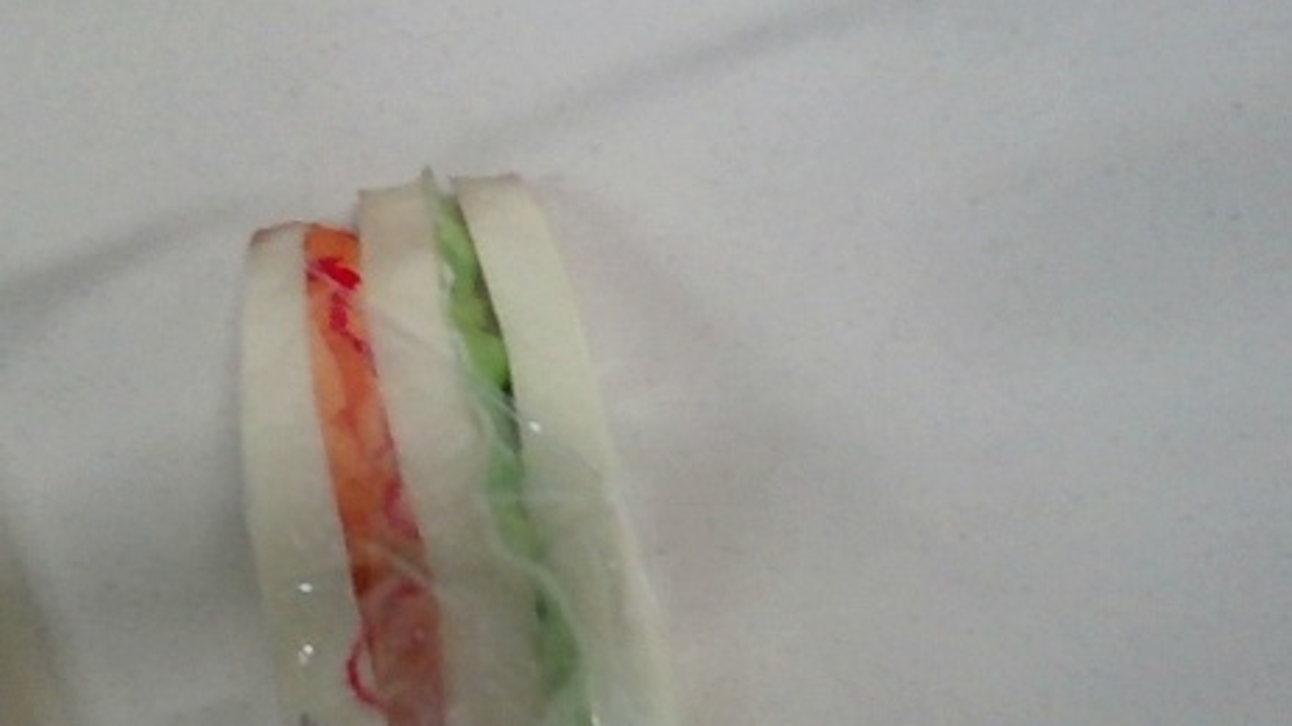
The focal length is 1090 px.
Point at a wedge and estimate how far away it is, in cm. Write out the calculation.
Pixel: (450, 657)
Opposite edges: (277, 667), (650, 619)
Apparent size = √((650 − 277)² + (667 − 619)²) = 376 px
Real size ≈ 4.6 cm
Distance from the camera = focal length × real size / apparent size = 1090 × 4.6 / 376 = 13.3 cm
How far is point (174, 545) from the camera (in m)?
0.19
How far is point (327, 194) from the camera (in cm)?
18.0
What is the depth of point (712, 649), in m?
0.19
